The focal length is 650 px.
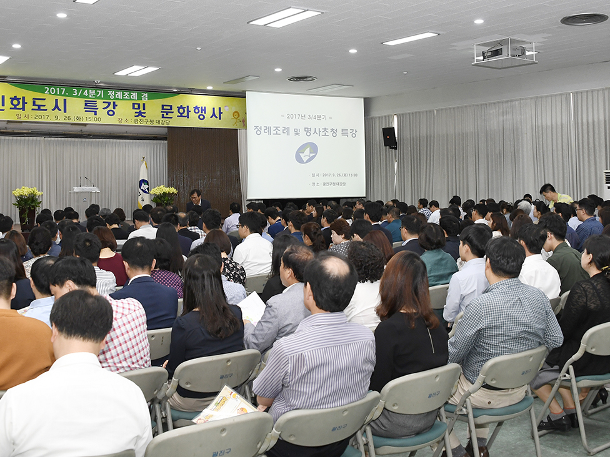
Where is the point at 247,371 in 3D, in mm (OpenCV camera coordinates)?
(-286, 710, 3215)

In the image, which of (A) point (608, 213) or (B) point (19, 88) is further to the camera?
(B) point (19, 88)

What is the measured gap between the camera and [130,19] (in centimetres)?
851

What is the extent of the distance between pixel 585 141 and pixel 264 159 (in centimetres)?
680

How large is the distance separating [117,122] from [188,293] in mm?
11143

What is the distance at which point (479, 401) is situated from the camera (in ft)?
11.0

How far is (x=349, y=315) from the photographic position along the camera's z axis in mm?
3866

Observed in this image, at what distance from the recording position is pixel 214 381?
3117mm

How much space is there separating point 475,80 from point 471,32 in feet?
16.4

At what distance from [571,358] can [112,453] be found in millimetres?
2657

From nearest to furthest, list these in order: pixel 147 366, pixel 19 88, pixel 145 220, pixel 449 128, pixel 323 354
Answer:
pixel 323 354, pixel 147 366, pixel 145 220, pixel 19 88, pixel 449 128

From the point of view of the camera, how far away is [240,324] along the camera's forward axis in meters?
3.38

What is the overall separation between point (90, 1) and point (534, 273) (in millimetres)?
5929

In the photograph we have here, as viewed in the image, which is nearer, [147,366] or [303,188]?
[147,366]

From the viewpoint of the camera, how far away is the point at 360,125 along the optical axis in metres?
16.4

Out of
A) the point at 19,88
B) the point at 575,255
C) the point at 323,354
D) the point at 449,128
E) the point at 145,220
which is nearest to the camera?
the point at 323,354

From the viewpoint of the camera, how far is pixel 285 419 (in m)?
2.40

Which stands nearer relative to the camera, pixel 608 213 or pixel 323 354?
pixel 323 354

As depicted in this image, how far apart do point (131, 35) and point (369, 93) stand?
7610mm

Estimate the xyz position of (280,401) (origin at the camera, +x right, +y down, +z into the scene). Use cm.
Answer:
(-10, 72, 268)

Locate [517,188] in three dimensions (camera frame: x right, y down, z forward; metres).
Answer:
(4.53, -0.84, 13.91)

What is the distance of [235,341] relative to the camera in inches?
132

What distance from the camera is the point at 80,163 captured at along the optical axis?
14.4m
